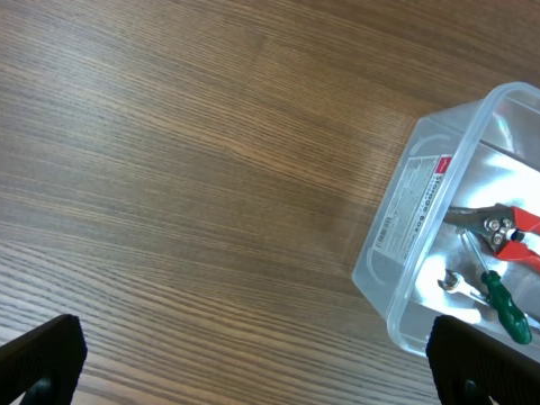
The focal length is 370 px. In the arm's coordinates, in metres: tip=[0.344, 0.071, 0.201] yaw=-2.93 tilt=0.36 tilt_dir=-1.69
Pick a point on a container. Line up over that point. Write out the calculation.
Container: pixel (512, 150)
Where the gripper would land: (228, 212)
Offset right in the picture ≈ 0.263 m
Offset up in the picture ≈ 0.056 m
Picture right, in the arm's axes = (cos(yaw), sin(yaw)) = (cos(-2.93), sin(-2.93)) = (-0.978, -0.210)
Picture up, in the arm's axes = (-sin(yaw), cos(yaw)) = (0.210, -0.978)
Move = offset right · picture right + offset up · picture up = 0.263 · (-0.978, -0.210) + 0.056 · (0.210, -0.978) = (-0.245, -0.110) m
New position = tip + move = (0.344, 0.071) + (-0.245, -0.110) = (0.099, -0.039) m
Length of the move = √((-0.245)² + (-0.110)²) = 0.269 m
Lined up before moving (within 0.02 m)? 0.269 ≥ 0.02, so no
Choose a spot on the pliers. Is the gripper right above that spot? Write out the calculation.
Pliers: pixel (500, 223)
Where the gripper would land: (228, 212)
Offset right in the picture ≈ 0.247 m
Offset up in the picture ≈ -0.011 m
Picture right, in the arm's axes = (cos(yaw), sin(yaw)) = (cos(-2.93), sin(-2.93)) = (-0.978, -0.210)
Picture up, in the arm's axes = (-sin(yaw), cos(yaw)) = (0.210, -0.978)
Move = offset right · picture right + offset up · picture up = 0.247 · (-0.978, -0.210) + (-0.011) · (0.210, -0.978) = (-0.244, -0.041) m
New position = tip + move = (0.344, 0.071) + (-0.244, -0.041) = (0.100, 0.030) m
Length of the move = √((-0.244)² + (-0.041)²) = 0.247 m
Lined up (within 0.02 m)? 0.247 ≥ 0.02, so no
